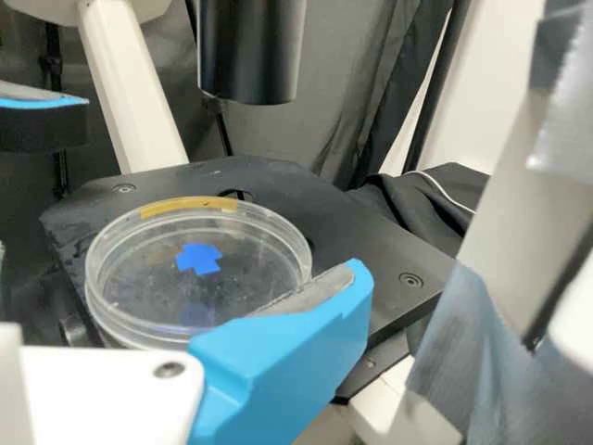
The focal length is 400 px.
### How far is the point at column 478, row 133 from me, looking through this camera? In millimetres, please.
920 mm

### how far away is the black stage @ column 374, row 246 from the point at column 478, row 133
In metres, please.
0.799 m

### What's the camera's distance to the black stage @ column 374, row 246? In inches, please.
9.4 in

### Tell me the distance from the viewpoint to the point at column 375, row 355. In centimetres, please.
18.3 cm

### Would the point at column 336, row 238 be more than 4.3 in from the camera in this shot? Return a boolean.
true

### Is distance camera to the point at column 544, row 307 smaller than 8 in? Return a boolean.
true

